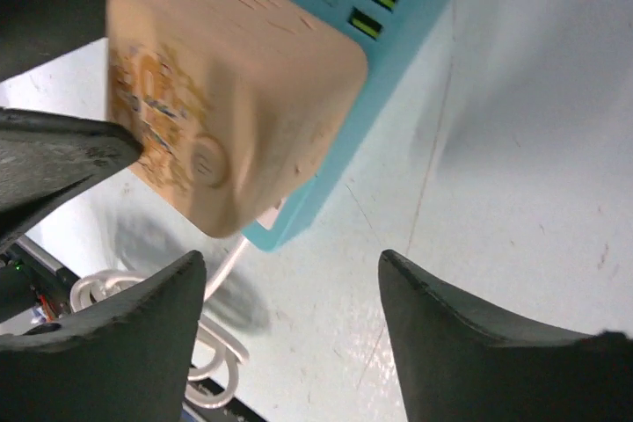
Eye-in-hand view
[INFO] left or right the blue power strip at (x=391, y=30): right
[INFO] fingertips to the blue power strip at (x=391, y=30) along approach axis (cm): 3.8
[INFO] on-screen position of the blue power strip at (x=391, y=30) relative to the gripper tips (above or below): above
